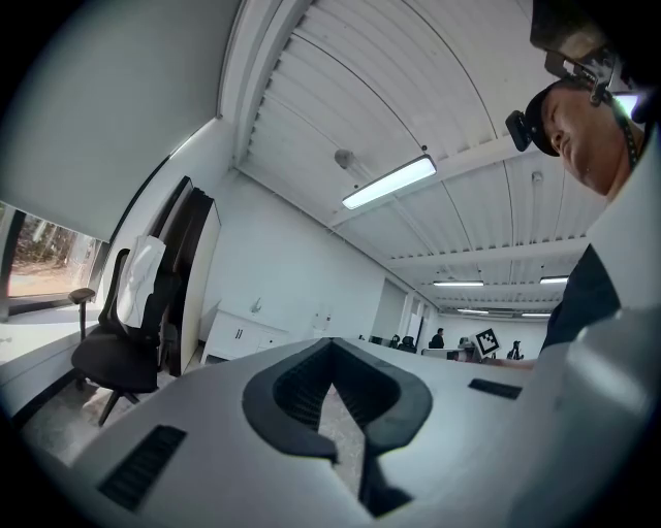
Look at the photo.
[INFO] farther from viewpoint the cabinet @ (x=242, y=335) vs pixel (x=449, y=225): Pixel (x=449, y=225)
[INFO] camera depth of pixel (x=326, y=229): 3.2 m
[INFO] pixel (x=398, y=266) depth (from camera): 3.8 m
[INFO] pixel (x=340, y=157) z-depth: 1.3 m
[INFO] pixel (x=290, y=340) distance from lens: 2.6 m
